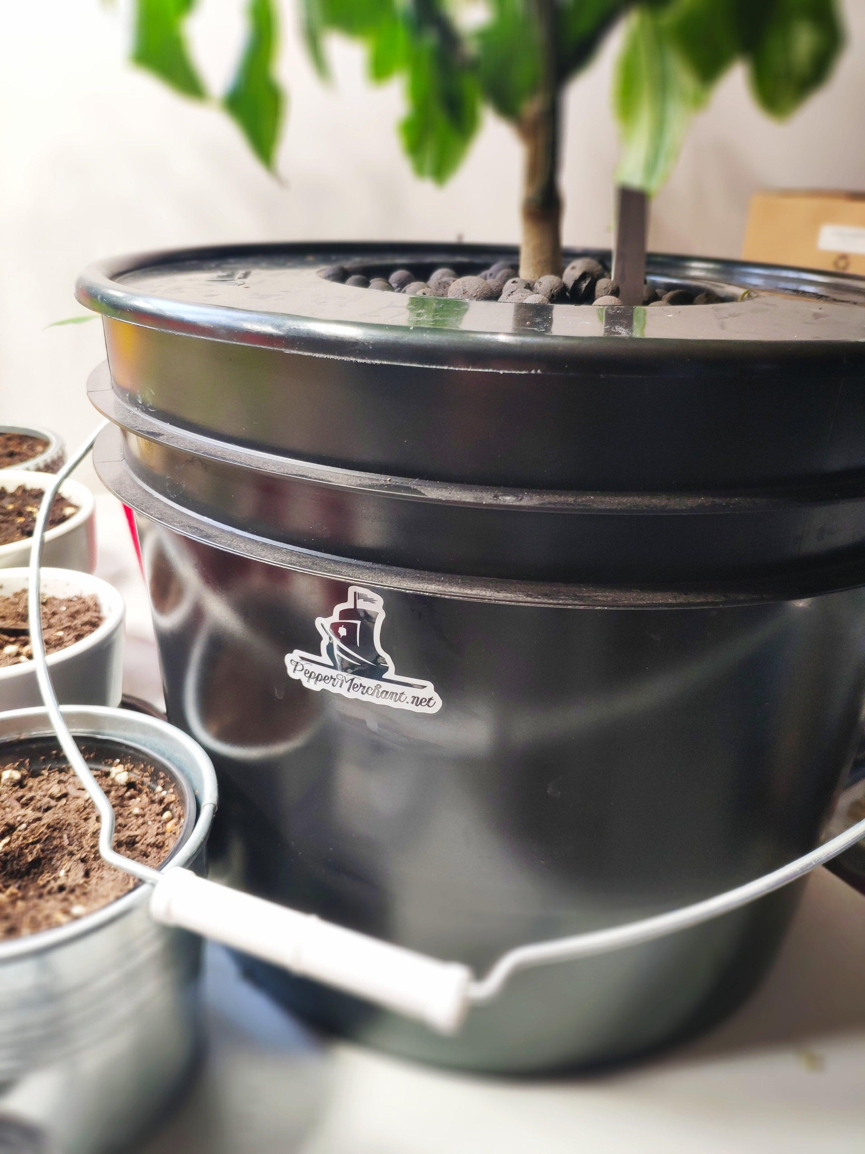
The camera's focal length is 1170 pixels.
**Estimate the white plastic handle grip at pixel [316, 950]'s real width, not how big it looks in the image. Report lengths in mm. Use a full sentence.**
To fit around the white plastic handle grip at pixel [316, 950], the fingers should spread 15 mm.

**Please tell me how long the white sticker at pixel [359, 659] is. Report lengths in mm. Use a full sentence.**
In the real world, the longest dimension of the white sticker at pixel [359, 659] is about 45 mm.

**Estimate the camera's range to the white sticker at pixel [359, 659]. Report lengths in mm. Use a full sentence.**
The z-distance from the camera to the white sticker at pixel [359, 659] is 355 mm.

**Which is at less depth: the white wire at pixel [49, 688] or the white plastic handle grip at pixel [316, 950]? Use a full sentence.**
Comparing the white wire at pixel [49, 688] with the white plastic handle grip at pixel [316, 950], the nearer to the camera is the white plastic handle grip.

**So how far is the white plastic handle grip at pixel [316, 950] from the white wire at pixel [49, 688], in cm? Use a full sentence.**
The white wire at pixel [49, 688] lies at a distance from the white plastic handle grip at pixel [316, 950] of about 16.1 cm.

